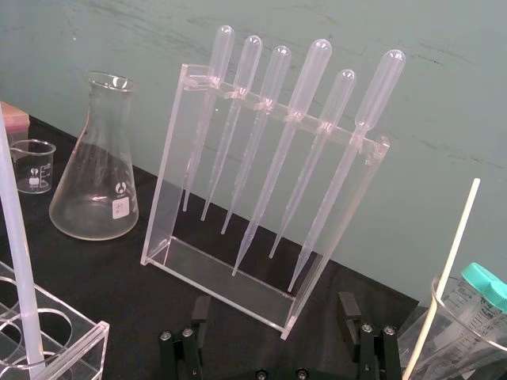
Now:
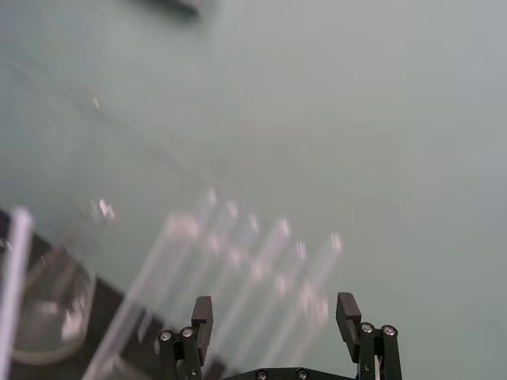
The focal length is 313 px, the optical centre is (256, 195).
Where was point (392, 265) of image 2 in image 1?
[470, 122]
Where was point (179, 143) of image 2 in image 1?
[203, 25]
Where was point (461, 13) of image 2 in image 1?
out of view
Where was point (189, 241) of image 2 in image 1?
[212, 95]
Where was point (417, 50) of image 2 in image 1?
out of view
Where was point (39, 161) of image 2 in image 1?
[74, 80]
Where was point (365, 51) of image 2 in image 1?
out of view
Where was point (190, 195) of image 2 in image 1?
[227, 83]
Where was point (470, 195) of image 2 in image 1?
out of view
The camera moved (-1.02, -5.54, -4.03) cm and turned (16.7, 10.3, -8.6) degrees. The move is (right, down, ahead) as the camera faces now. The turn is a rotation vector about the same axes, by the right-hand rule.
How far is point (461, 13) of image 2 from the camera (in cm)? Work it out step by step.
Match in image 1: out of view, so can't triangulate
Depth by eye ~ 59.2 cm
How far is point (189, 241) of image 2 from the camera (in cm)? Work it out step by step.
Match in image 1: (212, 95)
Lens distortion: small
Corrected for the turn = (212, 95) rotated by (-16.7, -10.3, 8.6) degrees = (165, 178)
Parallax in y = 178 - 241 = -63 px
Pixels from centre = 178 - 195 = -17 px
Depth = (focal length * move down - pixels from centre * move ahead) / parallax = (313 * (-5.54) - (-17) * (-4.03)) / (-63) = (-1734.02 - 68.51) / (-63) = -1802.53 / (-63) = 28.6 cm
